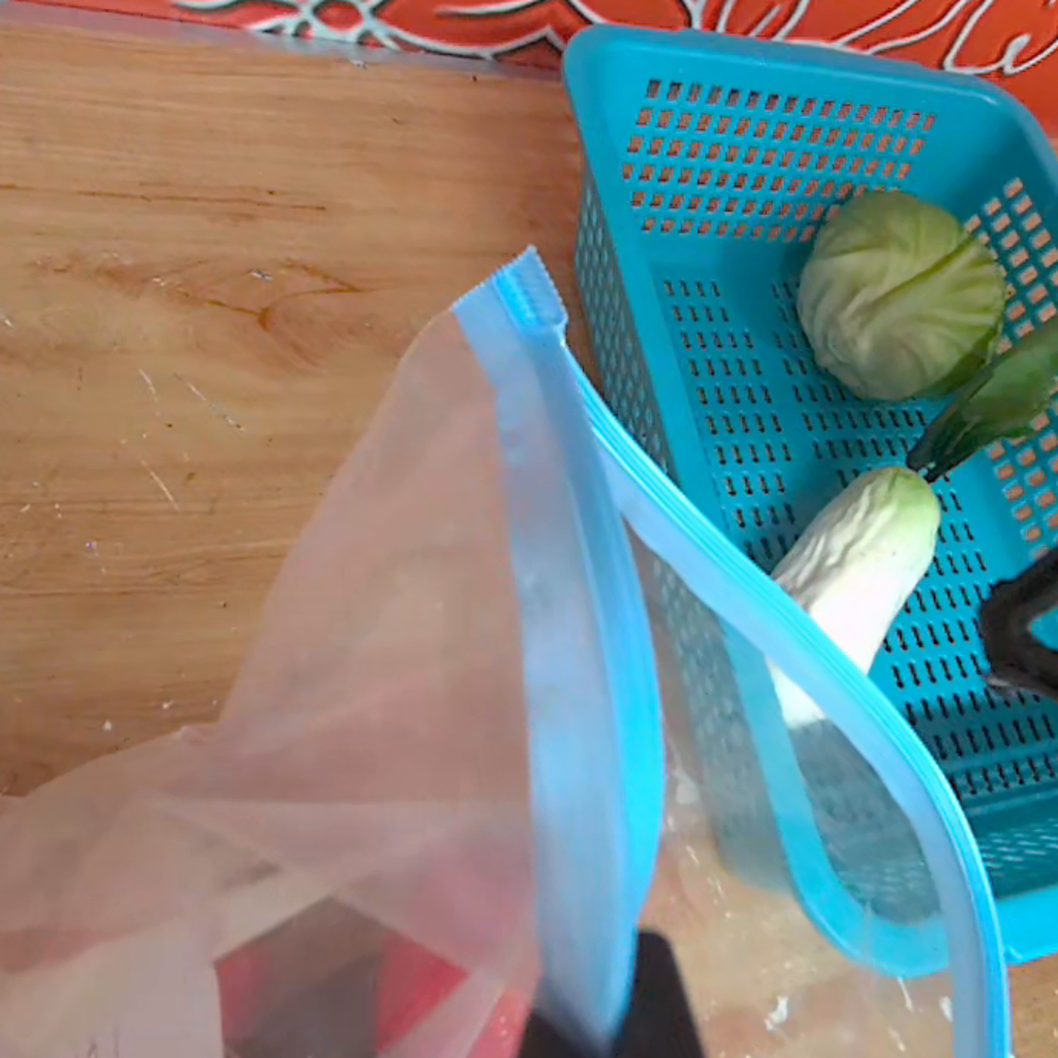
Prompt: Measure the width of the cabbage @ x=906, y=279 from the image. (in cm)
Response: My estimate is 9.2 cm.

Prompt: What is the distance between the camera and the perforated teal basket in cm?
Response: Approximately 49.9 cm.

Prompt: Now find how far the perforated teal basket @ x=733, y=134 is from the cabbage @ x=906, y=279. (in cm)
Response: The distance is about 10.5 cm.

